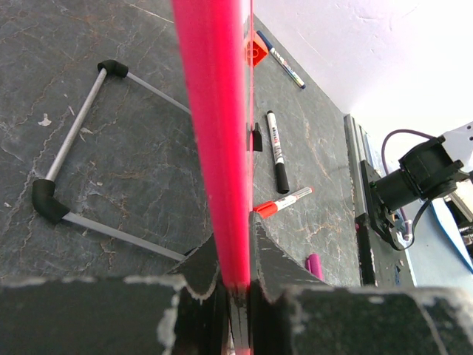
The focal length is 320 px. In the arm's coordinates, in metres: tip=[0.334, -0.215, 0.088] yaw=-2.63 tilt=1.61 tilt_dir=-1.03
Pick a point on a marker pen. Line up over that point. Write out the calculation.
Marker pen: at (270, 207)
Spot straight below the gripper: (153, 281)
Gap right in the picture ≈ 0.107 m
Gap up in the picture ≈ 0.109 m
Picture right, in the arm's axes = (cos(yaw), sin(yaw)) = (cos(-2.63), sin(-2.63)) = (-0.872, -0.490)
Picture up, in the arm's axes = (-sin(yaw), cos(yaw)) = (0.490, -0.872)
Move = gap right × picture right + gap up × picture up = 0.107 × (-0.872, -0.490) + 0.109 × (0.490, -0.872) = (-0.040, -0.147) m
Goal = tip + move = (0.334, -0.215) + (-0.040, -0.147) = (0.294, -0.362) m
Length of the move = √((-0.040)² + (-0.147)²) = 0.152 m
Already lined up (within 0.02 m)? 0.152 ≥ 0.02, so no
